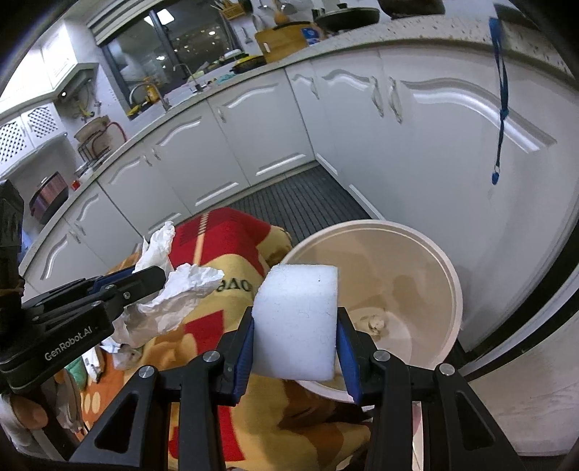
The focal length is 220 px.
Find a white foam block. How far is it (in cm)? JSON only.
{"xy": [297, 319], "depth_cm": 10.2}
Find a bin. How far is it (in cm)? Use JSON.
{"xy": [449, 275], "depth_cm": 23.8}
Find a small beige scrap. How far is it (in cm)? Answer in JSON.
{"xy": [373, 321], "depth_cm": 44.3}
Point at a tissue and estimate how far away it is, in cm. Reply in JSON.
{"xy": [181, 290], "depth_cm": 12.4}
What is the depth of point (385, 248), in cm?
35.0
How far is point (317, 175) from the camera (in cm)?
131.8
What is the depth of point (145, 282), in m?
0.134
